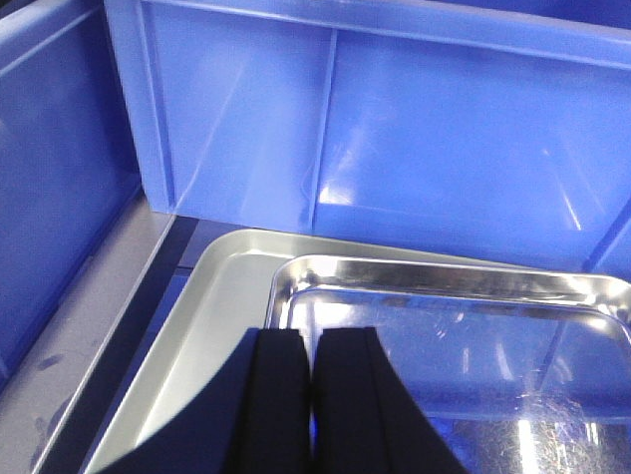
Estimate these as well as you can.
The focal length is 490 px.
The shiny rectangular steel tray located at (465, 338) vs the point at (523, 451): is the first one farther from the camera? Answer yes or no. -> Yes
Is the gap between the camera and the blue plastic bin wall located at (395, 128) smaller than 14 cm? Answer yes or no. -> No
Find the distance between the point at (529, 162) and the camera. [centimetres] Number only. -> 30.4
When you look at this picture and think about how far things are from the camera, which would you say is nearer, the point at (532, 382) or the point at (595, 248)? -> point at (532, 382)
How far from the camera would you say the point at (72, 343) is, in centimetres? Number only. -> 27.9
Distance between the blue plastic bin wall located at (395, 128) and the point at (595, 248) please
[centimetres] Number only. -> 17.1
